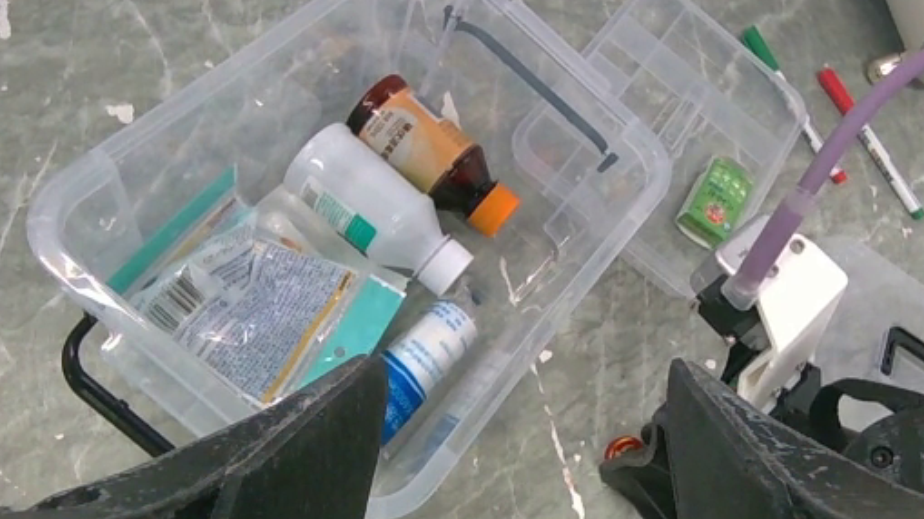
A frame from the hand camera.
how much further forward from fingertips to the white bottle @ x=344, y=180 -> Approx. 7.5 inches.
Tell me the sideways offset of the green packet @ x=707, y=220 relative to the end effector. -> 3.7 inches to the right.
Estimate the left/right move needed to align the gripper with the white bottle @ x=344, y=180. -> 4.3 inches to the left.
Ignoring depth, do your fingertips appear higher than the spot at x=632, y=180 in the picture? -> No.
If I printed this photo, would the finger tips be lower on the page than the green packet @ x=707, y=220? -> Yes.
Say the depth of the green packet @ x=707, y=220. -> Approx. 18.1 inches.
